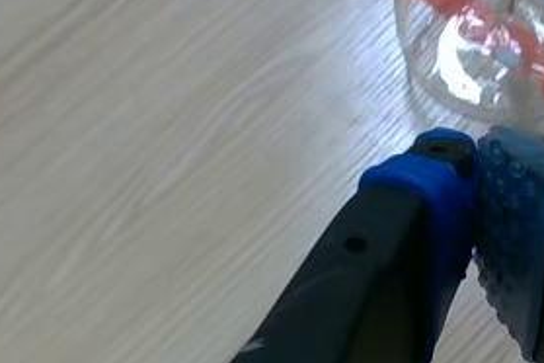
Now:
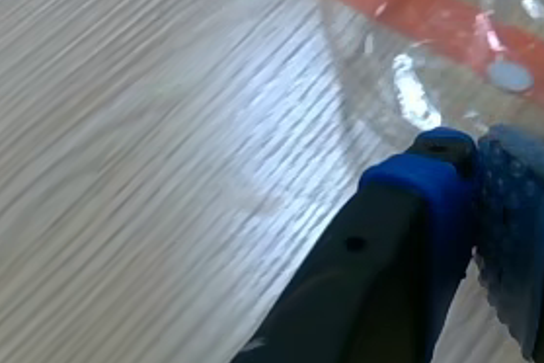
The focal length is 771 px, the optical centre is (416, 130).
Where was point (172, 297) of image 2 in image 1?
[307, 164]
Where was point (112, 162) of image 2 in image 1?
[278, 89]
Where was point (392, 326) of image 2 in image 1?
on the gripper
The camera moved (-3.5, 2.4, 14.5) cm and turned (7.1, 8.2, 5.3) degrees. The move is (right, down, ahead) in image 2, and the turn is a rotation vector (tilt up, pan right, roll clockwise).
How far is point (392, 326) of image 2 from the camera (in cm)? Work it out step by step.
Match in image 1: it moves with the camera, so can't triangulate
Depth ≈ 10.8 cm
